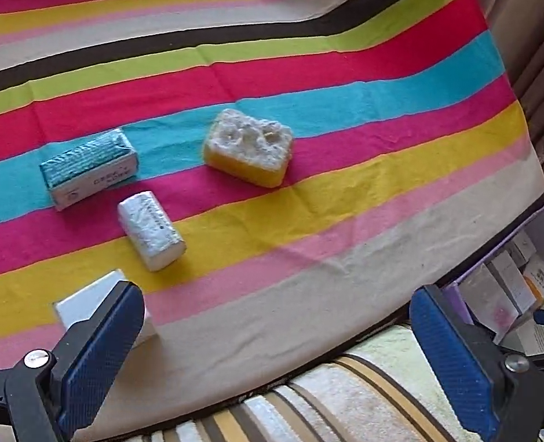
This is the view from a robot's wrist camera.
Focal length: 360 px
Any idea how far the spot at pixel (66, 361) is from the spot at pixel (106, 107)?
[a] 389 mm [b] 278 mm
[b]
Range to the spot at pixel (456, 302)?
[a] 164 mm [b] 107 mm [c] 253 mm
[c]
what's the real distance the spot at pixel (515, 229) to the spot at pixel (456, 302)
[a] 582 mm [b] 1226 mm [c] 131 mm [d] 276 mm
[c]
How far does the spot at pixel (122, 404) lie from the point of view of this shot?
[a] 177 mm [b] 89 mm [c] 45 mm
[a]
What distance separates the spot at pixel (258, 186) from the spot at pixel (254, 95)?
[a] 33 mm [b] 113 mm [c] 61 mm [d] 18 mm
[b]
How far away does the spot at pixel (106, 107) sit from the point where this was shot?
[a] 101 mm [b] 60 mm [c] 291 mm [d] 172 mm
[c]
